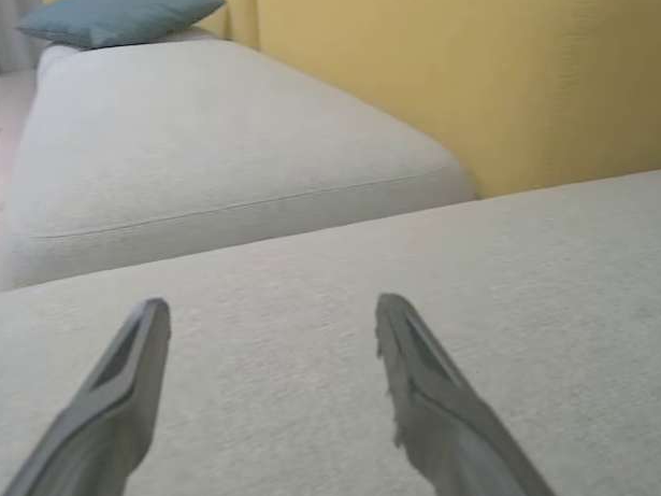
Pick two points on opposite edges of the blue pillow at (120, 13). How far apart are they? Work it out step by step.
True size ≈ 66.4 cm
Endpoints: (16, 27), (224, 1)
Size in the image = √((224 - 16)² + (27 - 1)²) = 210 px
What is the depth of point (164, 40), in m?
1.576
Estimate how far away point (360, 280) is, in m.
0.329
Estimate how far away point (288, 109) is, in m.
0.767
